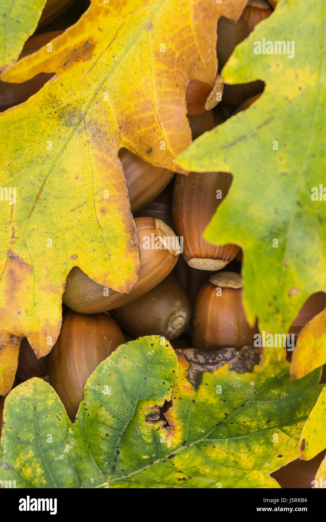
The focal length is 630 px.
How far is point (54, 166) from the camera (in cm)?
12.8
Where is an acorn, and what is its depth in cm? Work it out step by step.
Position in the image: (148, 274)
Endpoints: (72, 309), (177, 238)
Size in the image = √((177 - 72)² + (309 - 238)²) = 127 px
True size ≈ 2.8 cm
Distance = focal length × true size / size in the image = 630 × 2.8 / 127 = 13.9 cm
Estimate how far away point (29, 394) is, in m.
0.128
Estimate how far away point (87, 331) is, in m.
0.141
